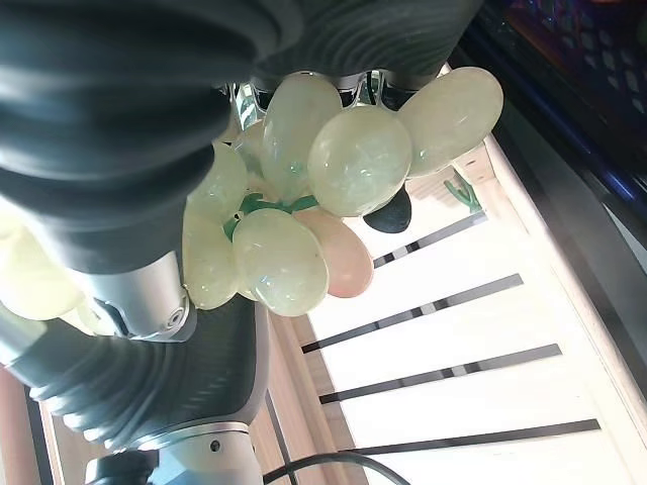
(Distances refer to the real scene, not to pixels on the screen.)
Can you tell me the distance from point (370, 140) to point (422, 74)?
2.0 cm

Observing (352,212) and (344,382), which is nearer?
(352,212)

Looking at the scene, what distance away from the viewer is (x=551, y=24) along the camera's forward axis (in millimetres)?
305

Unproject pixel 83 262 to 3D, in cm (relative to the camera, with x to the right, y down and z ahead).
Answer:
(-4.3, 0.1, 6.0)

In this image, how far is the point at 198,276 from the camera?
0.098m

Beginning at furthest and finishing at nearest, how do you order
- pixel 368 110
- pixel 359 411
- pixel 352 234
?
pixel 359 411
pixel 352 234
pixel 368 110

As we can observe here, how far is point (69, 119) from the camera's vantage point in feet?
0.126

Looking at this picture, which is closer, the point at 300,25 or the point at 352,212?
the point at 300,25

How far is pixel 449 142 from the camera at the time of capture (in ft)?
0.292

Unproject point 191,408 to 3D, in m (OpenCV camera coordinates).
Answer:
(-0.047, 0.061, 0.128)

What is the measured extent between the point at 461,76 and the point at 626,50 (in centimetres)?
34.0

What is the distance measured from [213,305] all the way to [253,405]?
58 millimetres

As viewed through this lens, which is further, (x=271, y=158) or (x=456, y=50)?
(x=456, y=50)

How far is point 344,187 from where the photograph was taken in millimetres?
89

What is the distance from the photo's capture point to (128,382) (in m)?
0.120

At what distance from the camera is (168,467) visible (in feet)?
0.397

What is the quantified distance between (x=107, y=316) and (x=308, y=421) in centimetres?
41.6

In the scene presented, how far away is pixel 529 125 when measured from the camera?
0.259 metres

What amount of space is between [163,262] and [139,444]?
0.093 meters

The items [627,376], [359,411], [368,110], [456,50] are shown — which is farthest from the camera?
[359,411]

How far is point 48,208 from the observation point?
46 millimetres

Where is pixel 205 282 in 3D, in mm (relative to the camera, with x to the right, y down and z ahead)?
(-32, 8, 98)

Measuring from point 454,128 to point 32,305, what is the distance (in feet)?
0.409
